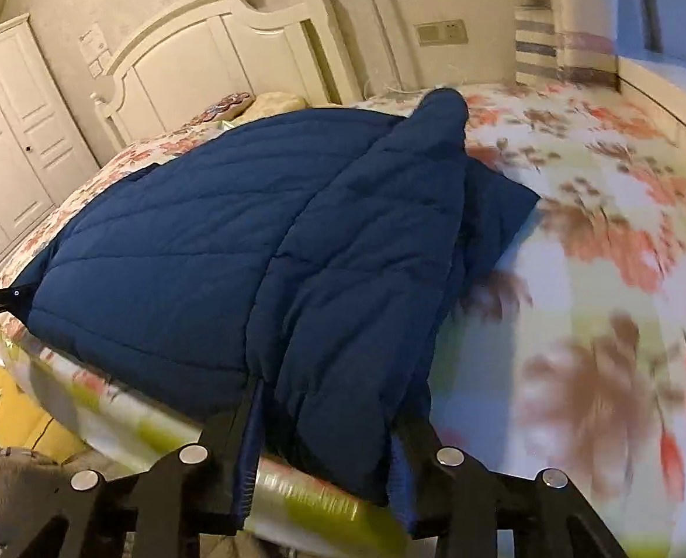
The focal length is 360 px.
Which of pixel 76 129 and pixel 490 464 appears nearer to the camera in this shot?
pixel 490 464

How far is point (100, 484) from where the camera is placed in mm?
55

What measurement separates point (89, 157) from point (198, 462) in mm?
2678

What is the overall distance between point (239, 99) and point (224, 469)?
1364 millimetres

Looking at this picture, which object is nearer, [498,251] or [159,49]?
[498,251]

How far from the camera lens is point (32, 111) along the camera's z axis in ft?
4.840

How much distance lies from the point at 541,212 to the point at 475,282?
0.291 ft

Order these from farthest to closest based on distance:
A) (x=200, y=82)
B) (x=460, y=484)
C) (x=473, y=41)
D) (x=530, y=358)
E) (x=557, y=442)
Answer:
(x=200, y=82), (x=473, y=41), (x=530, y=358), (x=557, y=442), (x=460, y=484)

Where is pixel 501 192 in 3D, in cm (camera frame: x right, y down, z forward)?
(11.0, -6.0, 22.9)

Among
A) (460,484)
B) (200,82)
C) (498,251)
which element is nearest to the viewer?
(460,484)

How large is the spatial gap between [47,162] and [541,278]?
8.525ft

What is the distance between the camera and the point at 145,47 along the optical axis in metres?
1.261

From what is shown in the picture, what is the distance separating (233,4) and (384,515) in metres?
1.551

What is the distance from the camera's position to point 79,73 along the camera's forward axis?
1507 millimetres

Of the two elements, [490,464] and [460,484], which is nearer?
[460,484]

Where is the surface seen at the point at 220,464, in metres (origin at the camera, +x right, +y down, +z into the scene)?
(-0.028, 0.043, 0.072)

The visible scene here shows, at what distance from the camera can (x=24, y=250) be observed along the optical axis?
0.521m

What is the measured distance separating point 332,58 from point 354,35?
12.2cm

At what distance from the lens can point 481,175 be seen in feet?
0.785

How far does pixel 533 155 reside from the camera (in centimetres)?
29.2

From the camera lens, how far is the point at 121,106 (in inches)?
61.62

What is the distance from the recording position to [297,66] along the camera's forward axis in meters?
1.199

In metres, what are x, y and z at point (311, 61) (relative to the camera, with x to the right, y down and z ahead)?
(-0.096, -0.815, 1.169)
